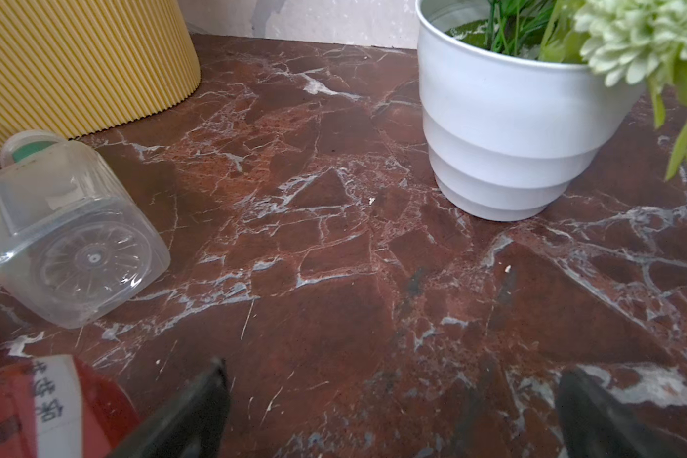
A hand reaching in from which edge of the photo is more likely to knock the yellow bin @ (59, 47), right or left?
1) left
2) right
1) left
Which side of the image centre has room free of the flower pot @ (520, 119), left or right?
1) right
2) left
2) left
Were the photo reflected across its horizontal midline, where would the yellow bin @ (59, 47) end up, left or right?
1) right
2) left
2) left
